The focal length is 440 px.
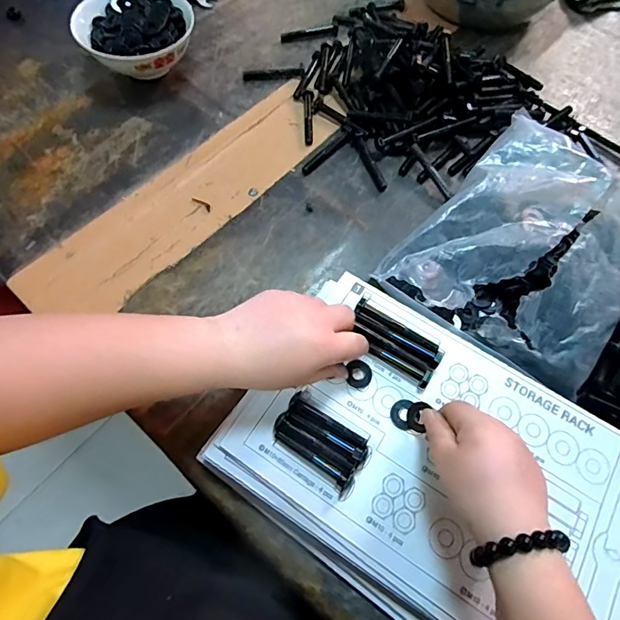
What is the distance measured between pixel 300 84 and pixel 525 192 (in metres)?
0.314

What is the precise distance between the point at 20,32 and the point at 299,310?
0.628 m

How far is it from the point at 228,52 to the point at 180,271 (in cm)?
34.4

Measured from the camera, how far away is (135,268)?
456 millimetres

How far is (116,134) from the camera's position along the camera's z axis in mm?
532

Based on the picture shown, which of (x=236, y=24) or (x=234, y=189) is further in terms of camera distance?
(x=236, y=24)

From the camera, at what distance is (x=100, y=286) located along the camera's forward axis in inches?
17.56

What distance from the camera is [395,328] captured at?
38.9cm

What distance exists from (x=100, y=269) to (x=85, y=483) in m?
0.886

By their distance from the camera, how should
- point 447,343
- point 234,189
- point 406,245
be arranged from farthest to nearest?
point 234,189
point 406,245
point 447,343

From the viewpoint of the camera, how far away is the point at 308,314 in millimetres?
316

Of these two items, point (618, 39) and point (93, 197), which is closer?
point (93, 197)

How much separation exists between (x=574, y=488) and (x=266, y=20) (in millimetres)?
679

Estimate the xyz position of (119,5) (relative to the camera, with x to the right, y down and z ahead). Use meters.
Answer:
(-0.240, -0.384, 0.551)

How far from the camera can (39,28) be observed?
0.619m

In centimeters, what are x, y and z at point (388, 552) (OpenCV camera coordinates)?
(5.7, 17.7, 32.6)

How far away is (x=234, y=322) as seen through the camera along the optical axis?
0.318 m

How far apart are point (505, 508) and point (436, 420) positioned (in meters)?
0.079

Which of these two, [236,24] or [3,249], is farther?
[236,24]

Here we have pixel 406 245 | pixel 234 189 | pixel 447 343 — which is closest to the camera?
pixel 447 343

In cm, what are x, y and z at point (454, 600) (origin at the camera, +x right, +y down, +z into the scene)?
(10.2, 20.4, 31.4)

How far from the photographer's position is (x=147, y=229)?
473 millimetres

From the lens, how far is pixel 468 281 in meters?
0.422
